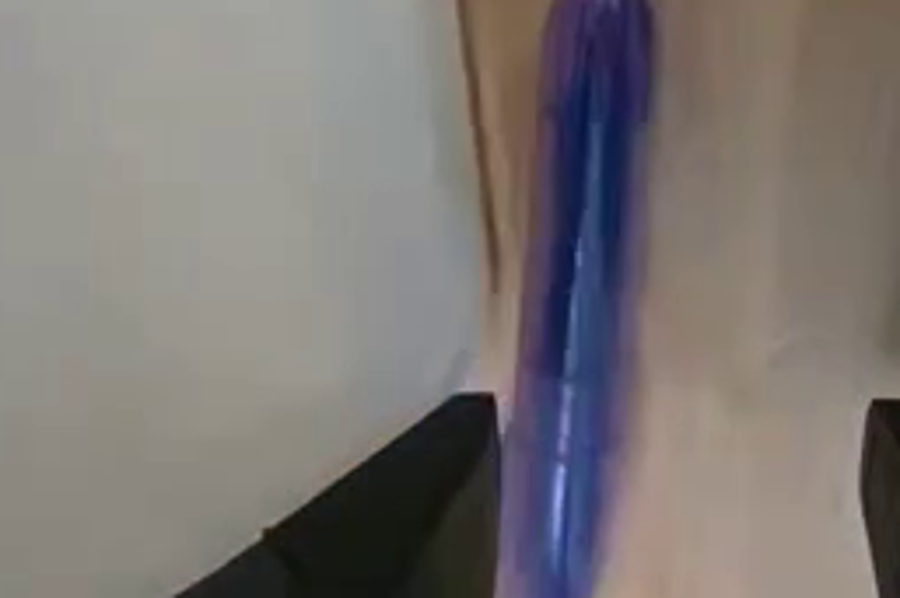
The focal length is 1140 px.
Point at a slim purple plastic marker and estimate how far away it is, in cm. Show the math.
Position in the image: (572, 305)
Edge pixels: (523, 309), (628, 318)
Span in the image = √((628 - 523)² + (318 - 309)²) = 105 px
Actual span ≈ 1.1 cm
Distance from the camera = focal length · actual span / span in the image = 1140 · 1.1 / 105 = 11.9 cm
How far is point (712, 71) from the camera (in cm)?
10.5
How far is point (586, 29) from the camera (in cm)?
10.5
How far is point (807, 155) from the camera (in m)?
0.106
